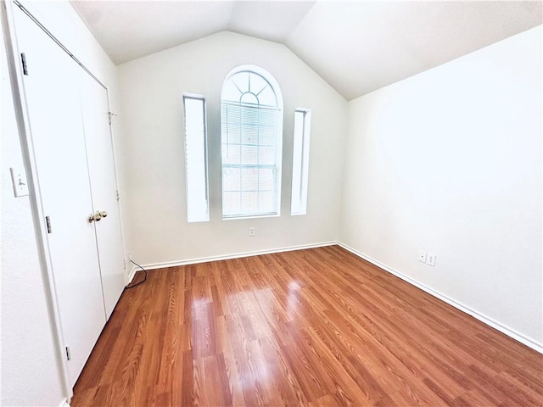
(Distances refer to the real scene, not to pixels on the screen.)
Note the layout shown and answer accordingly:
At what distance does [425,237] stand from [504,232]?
0.65 metres

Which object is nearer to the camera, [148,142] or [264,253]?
[148,142]

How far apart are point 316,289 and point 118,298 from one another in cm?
192

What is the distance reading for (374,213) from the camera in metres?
2.98

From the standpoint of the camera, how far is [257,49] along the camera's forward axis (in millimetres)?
2812

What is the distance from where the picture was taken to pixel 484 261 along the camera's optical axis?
1875 millimetres

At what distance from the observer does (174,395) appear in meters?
1.22

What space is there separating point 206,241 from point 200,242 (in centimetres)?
8

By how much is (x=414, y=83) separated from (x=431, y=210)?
1362 mm

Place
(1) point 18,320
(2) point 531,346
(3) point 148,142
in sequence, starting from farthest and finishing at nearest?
1. (3) point 148,142
2. (2) point 531,346
3. (1) point 18,320

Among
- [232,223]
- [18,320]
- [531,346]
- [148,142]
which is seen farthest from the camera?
[232,223]

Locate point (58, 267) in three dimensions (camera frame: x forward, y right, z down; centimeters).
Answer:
(114, -110, 33)

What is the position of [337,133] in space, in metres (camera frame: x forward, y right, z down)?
(3.38, 1.01, -1.07)

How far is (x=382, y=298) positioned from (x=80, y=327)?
95.2 inches

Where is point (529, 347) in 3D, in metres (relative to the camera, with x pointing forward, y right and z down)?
(1.60, 1.87, 1.04)

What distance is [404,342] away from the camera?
1.63 m

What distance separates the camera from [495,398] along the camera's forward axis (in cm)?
123

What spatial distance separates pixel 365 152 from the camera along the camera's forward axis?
10.2 feet

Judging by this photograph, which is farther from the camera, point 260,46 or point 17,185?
point 260,46

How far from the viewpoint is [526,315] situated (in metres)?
1.64

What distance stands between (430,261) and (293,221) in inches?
67.6

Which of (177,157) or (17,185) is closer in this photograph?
(17,185)

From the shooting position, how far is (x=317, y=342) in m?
1.62
